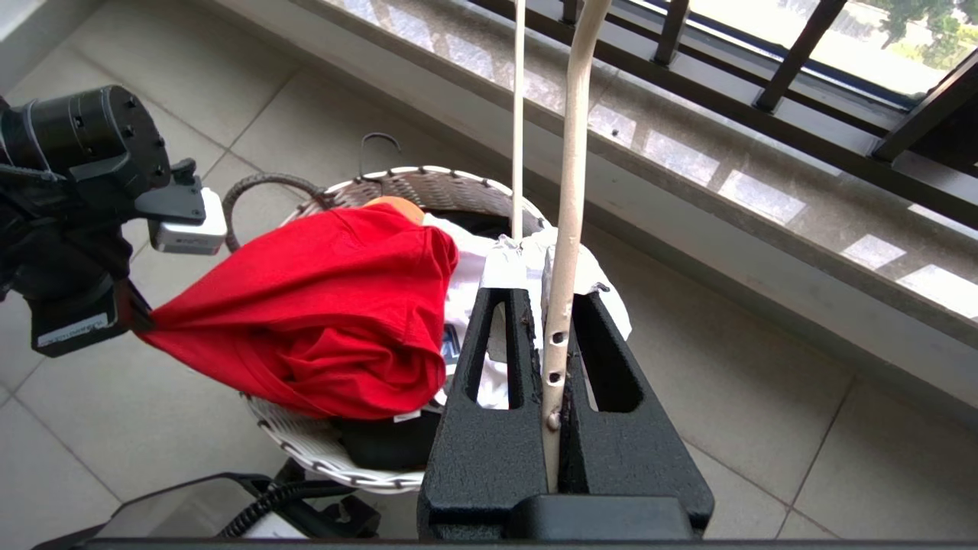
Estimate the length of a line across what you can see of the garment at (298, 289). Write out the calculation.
Physical size ≈ 16.8 cm
Opposite edges: (286, 406), (307, 217)
Apparent size = sqrt((307 - 286)^2 + (406 - 217)^2) = 190 px
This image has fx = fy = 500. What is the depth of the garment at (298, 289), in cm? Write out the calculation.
Distance = focal length * physical size / apparent size = 500 * 16.8 / 190 = 44.2 cm
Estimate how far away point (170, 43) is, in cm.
111.9
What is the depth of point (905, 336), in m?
0.599
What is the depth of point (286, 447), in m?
0.479
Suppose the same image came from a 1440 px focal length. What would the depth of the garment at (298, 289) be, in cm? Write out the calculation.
Distance = focal length * physical size / apparent size = 1440 * 16.8 / 190 = 127.3 cm
